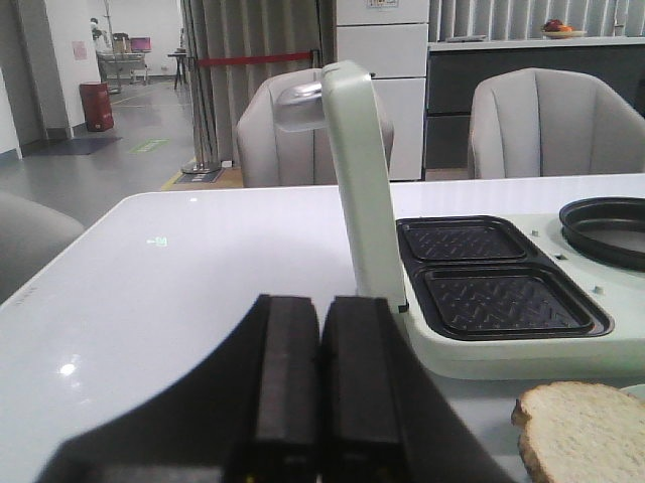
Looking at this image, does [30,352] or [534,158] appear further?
[534,158]

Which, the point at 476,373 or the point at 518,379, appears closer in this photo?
the point at 476,373

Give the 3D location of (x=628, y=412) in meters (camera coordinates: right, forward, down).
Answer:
(0.202, 0.329, 0.128)

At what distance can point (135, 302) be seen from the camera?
54.7 cm

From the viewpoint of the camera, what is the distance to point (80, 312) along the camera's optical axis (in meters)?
0.527

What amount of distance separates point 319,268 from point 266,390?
1.735 ft

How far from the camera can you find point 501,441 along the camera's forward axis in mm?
350

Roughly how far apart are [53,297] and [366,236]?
41.5cm

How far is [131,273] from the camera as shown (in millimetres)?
614

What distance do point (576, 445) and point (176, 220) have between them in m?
0.637

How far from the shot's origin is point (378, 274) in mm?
331

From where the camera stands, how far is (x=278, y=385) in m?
0.083

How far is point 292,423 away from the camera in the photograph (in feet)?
0.246

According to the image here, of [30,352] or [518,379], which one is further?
[30,352]

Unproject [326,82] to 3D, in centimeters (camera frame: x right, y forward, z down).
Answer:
(0.2, 31.9, -8.9)

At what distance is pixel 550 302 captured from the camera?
0.409 metres

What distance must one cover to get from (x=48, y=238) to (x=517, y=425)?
65.1 centimetres
